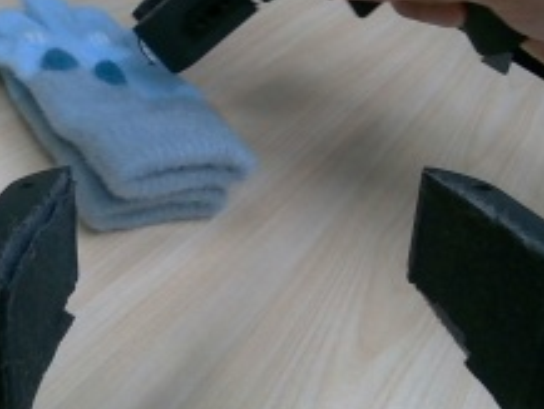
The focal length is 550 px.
1. Am I right that the surface at (x=439, y=179) is closer to the camera than the surface at (x=535, y=119), or not? Answer yes or no.
Yes.
2. From the surface at (x=94, y=262), how far is the surface at (x=327, y=405) (cm)? A rough figure will do.
9 cm.
3. Say the depth of the surface at (x=302, y=307). Report lengths in cm. A rough figure will do.
20 cm.
4. closest to cam between the surface at (x=169, y=287) and the surface at (x=439, y=222)?
The surface at (x=439, y=222).
5. In this photo, does the surface at (x=327, y=405) lie less than 35 cm from the point the shot was taken from? Answer yes or no.
Yes.
6. Camera-to-surface at (x=94, y=262) range (cm)? A rough figure will do.
17 cm.
7. Distance, the surface at (x=302, y=307) to the surface at (x=439, y=222) (cm)? A rough figure will do.
11 cm.
